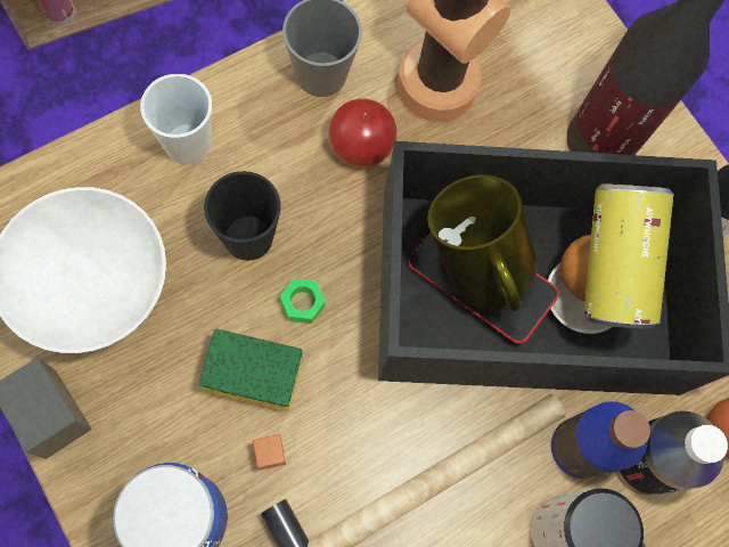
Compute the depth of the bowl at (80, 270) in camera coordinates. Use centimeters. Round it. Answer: 88 centimetres
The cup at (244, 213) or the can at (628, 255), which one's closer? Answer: the can
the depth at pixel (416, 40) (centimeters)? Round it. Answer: 99 centimetres
